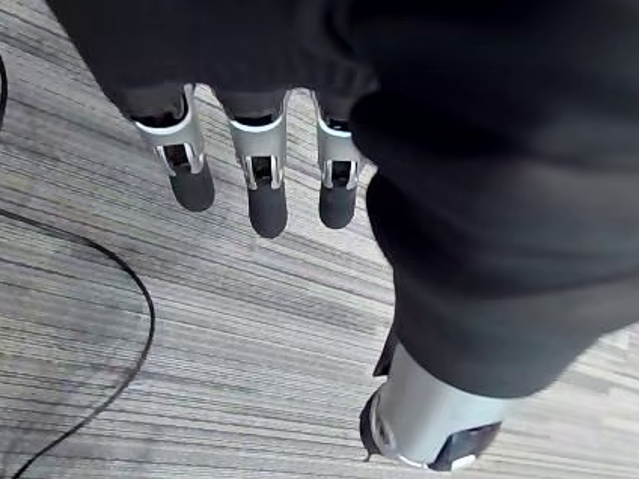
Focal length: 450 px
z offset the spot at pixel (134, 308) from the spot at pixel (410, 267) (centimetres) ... 44.7
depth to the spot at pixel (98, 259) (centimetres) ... 53.5
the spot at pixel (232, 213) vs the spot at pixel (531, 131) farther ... spot at pixel (232, 213)
